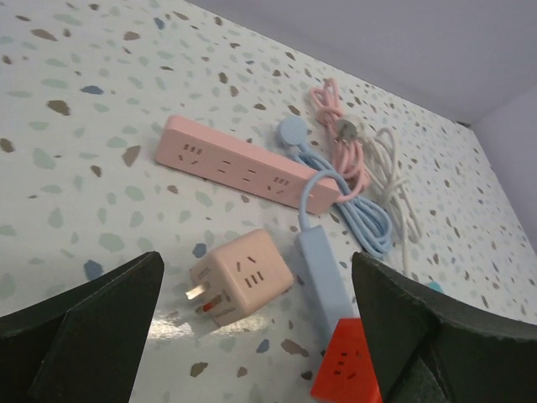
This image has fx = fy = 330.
Q: Is the peach cube adapter thinner than 20 centimetres across?
A: Yep
Q: Express, in the camera's frame, the shift needed to bring the slim pale-blue strip at [322, 281] to the location of the peach cube adapter at [243, 275]: left/right, up/down, forward/back.
A: 6.9 centimetres to the left, 1.8 centimetres up, 5.8 centimetres back
